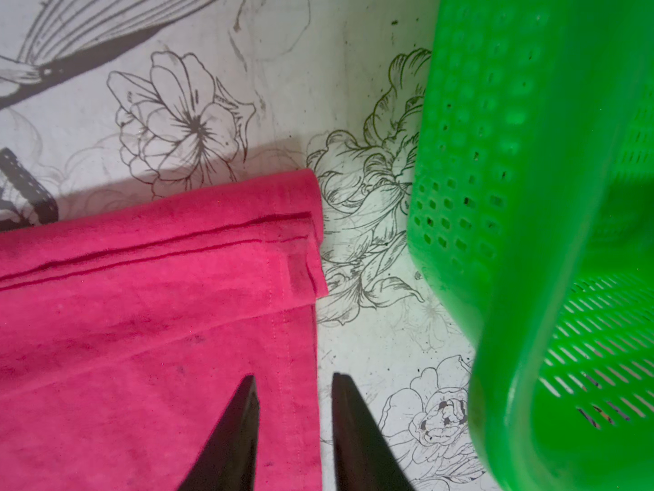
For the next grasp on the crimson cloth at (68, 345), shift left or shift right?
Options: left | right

left

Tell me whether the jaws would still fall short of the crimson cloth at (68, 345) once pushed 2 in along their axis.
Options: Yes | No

No

